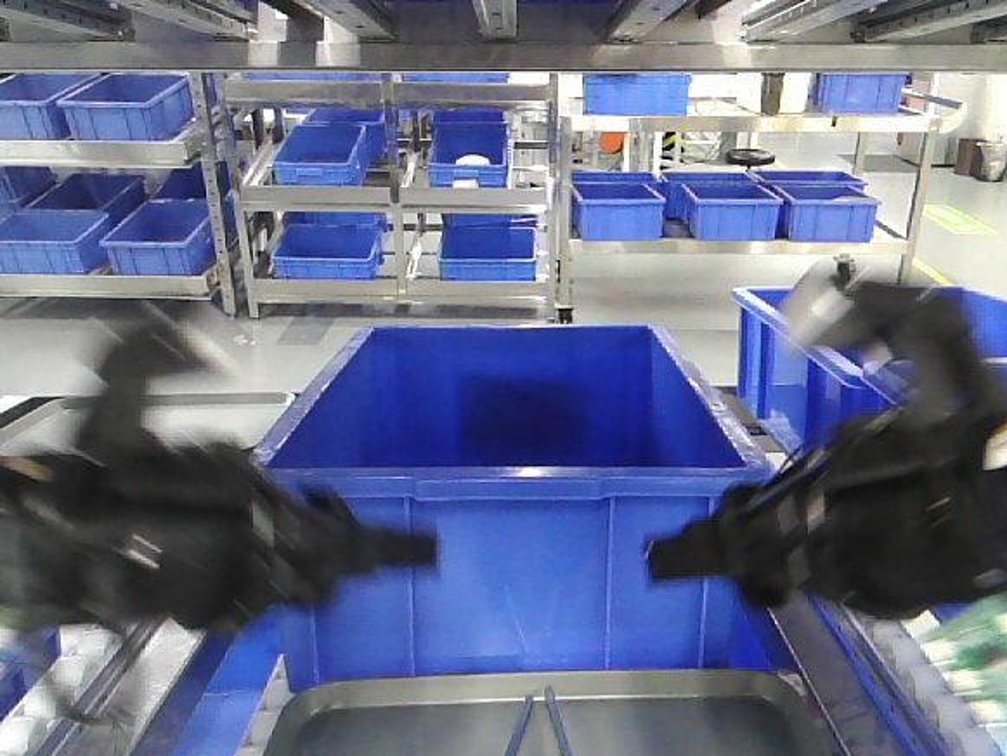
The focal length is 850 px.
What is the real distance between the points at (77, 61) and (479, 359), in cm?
60.2
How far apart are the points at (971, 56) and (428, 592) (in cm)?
95.9
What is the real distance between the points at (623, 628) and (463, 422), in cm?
46.9
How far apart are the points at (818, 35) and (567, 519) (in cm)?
81.3
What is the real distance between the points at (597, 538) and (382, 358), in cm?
48.8
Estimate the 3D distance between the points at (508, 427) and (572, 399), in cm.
8.4
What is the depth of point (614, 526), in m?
0.580
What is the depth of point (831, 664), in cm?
60.2
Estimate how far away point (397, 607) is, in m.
0.594
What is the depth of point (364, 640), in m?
0.602
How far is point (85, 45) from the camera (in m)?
1.015
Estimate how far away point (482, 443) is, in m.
1.030
